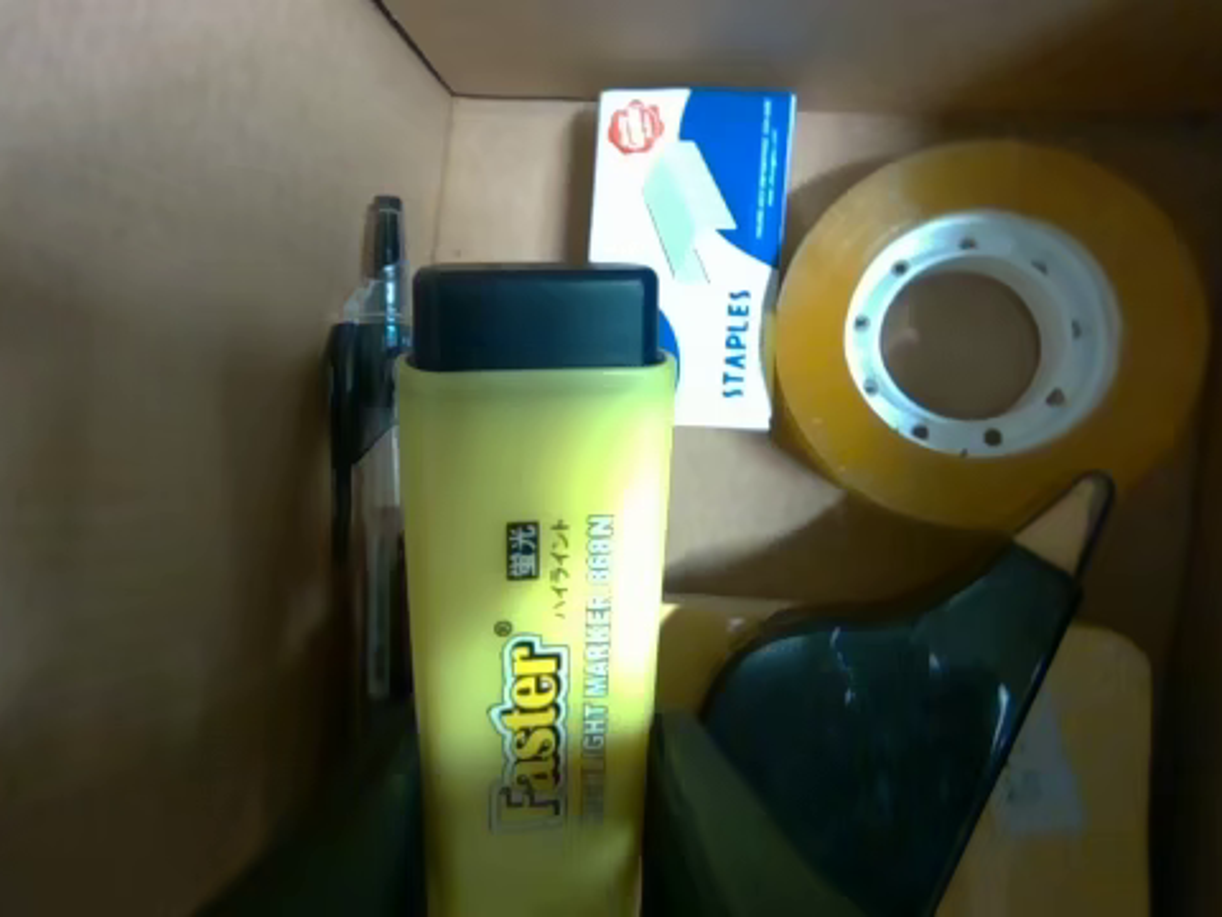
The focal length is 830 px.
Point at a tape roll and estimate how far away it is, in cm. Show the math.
Pixel: (999, 207)
Edge pixels: (992, 143), (992, 528)
Size in the image = 528 - 143 = 385 px
Actual size ≈ 5.7 cm
Depth = focal length · actual size / size in the image = 830 · 5.7 / 385 = 12.3 cm
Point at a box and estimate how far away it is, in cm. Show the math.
Pixel: (693, 143)
Edge pixels: (675, 421), (697, 91)
Size in the image = √((697 - 675)² + (421 - 91)²) = 331 px
Actual size ≈ 5.3 cm
Depth = focal length · actual size / size in the image = 830 · 5.3 / 331 = 13.3 cm
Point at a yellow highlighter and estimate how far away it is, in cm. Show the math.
Pixel: (535, 373)
Edge pixels: (411, 590), (658, 590)
Size in the image = 658 - 411 = 247 px
Actual size ≈ 2.3 cm
Depth = focal length · actual size / size in the image = 830 · 2.3 / 247 = 7.7 cm
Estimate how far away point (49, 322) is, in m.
0.080
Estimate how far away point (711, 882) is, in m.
0.061
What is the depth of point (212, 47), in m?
0.096
